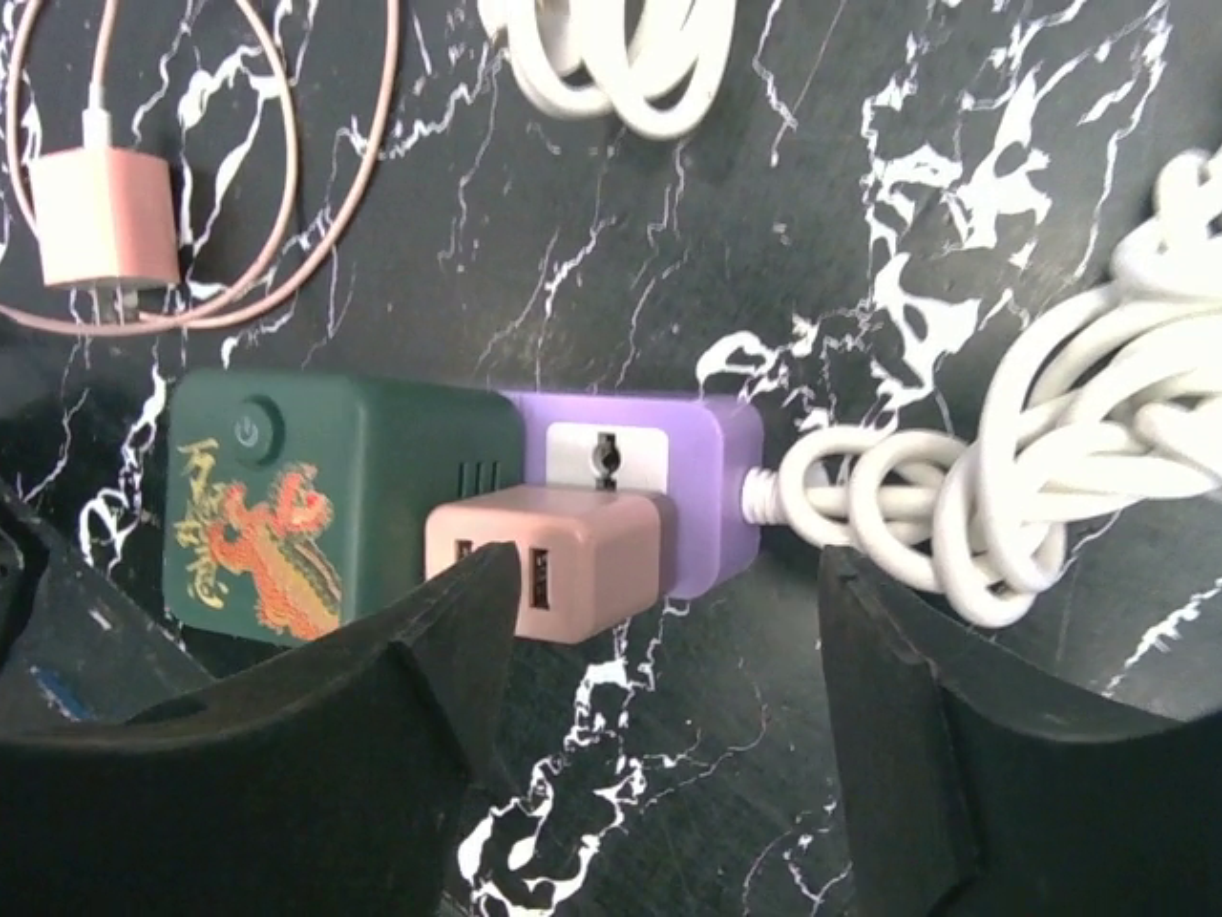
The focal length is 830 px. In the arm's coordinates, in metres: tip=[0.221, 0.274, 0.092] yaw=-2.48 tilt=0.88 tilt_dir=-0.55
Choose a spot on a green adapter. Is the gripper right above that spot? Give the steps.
Green adapter: pixel (319, 459)
Where the gripper would land: (771, 521)
Gap right in the picture ≈ -0.068 m
Gap up in the picture ≈ 0.019 m
Picture right, in the arm's axes = (cos(yaw), sin(yaw)) = (cos(-2.48), sin(-2.48)) = (-0.789, -0.614)
Picture up, in the arm's axes = (-sin(yaw), cos(yaw)) = (0.614, -0.789)
Move = gap right × picture right + gap up × picture up = -0.068 × (-0.789, -0.614) + 0.019 × (0.614, -0.789) = (0.065, 0.027) m
New position = tip + move = (0.221, 0.274) + (0.065, 0.027) = (0.286, 0.301) m
Length of the move = √(0.065² + 0.027²) = 0.070 m
Lined up (within 0.02 m)? 0.070 ≥ 0.02, so no
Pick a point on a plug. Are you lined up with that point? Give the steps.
Plug: pixel (589, 535)
Where the gripper would land: (771, 521)
Gap right in the picture ≈ -0.019 m
Gap up in the picture ≈ 0.003 m
Picture right, in the arm's axes = (cos(yaw), sin(yaw)) = (cos(-2.48), sin(-2.48)) = (-0.789, -0.614)
Picture up, in the arm's axes = (-sin(yaw), cos(yaw)) = (0.614, -0.789)
Move = gap right × picture right + gap up × picture up = -0.019 × (-0.789, -0.614) + 0.003 × (0.614, -0.789) = (0.017, 0.009) m
New position = tip + move = (0.221, 0.274) + (0.017, 0.009) = (0.238, 0.283) m
Length of the move = √(0.017² + 0.009²) = 0.019 m
Lined up (within 0.02 m)? 0.019 < 0.02, so yes
